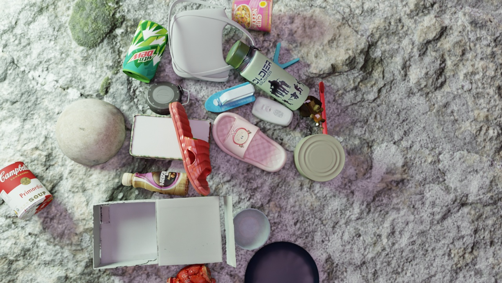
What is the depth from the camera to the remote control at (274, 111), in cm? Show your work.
Opposite edges: (253, 105), (292, 119)
Actual size parallel to the image plane ≈ 11.5 cm
Size in the image = √((292 - 253)² + (119 - 105)²) = 41 px
Focal length ≈ 360 px
Distance = focal length · actual size / size in the image = 360 · 11.5 / 41 = 101.0 cm
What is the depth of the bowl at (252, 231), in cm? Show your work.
Opposite edges: (252, 208), (252, 250)
Actual size parallel to the image plane ≈ 11.0 cm
Size in the image = 250 - 208 = 42 px
Distance = focal length · actual size / size in the image = 360 · 11.0 / 42 = 94.3 cm
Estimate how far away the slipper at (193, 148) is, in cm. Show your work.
Opposite edges: (179, 102), (204, 195)
Actual size parallel to the image plane ≈ 23.6 cm
Size in the image = √((204 - 179)² + (195 - 102)²) = 96 px
Distance = focal length · actual size / size in the image = 360 · 23.6 / 96 = 88.5 cm
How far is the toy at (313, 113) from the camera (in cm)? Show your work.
Opposite edges: (301, 105), (325, 122)
Actual size parallel to the image plane ≈ 7.9 cm
Size in the image = √((325 - 301)² + (122 - 105)²) = 29 px
Distance = focal length · actual size / size in the image = 360 · 7.9 / 29 = 98.1 cm
